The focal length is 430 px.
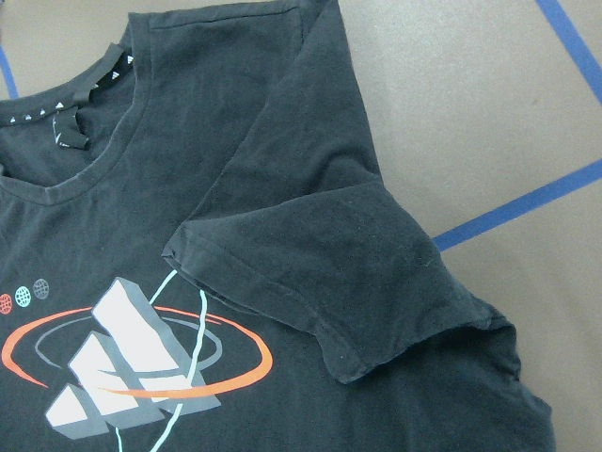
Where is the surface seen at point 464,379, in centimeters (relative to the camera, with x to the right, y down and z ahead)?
(9.4, 9.0, 25.2)

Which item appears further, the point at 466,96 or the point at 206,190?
the point at 206,190

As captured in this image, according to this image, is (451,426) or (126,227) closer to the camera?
(451,426)

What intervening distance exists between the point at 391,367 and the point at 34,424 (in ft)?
1.015

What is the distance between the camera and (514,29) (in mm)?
267

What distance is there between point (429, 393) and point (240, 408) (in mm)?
130

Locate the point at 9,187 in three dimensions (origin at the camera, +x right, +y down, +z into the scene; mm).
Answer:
(-259, -33, 384)

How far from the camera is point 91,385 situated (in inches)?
13.77

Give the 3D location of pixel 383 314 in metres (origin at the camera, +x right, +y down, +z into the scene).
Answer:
(0.047, 0.053, 0.253)

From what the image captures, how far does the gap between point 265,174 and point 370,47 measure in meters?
0.112

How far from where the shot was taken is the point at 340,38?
29.1 centimetres

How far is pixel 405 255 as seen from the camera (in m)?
0.250

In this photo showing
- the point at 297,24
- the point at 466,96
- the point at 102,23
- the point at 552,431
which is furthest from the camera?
the point at 102,23

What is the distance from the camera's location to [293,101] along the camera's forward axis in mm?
300

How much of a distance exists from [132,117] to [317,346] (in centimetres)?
22.7

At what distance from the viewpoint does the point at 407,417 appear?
0.855ft

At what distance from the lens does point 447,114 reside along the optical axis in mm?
277

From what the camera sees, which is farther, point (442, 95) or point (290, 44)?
point (290, 44)

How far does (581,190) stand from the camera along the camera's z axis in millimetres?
250

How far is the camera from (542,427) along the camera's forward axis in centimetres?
23.6

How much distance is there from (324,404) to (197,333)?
0.347 ft

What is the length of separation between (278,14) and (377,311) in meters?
0.219

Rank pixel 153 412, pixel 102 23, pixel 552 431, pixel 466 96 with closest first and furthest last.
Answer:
pixel 552 431 → pixel 466 96 → pixel 153 412 → pixel 102 23
